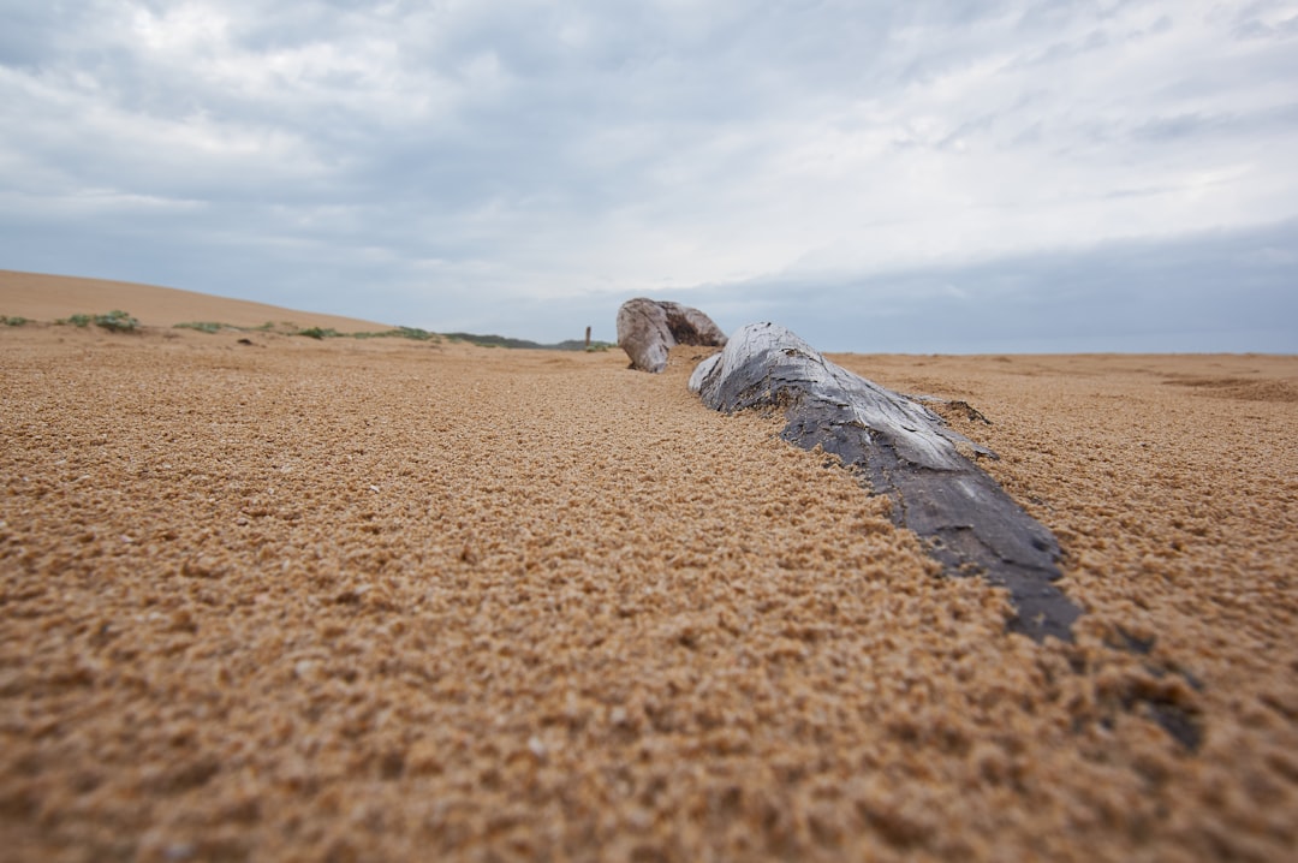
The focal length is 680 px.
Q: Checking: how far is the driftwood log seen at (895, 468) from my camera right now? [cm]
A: Around 89.6 cm.
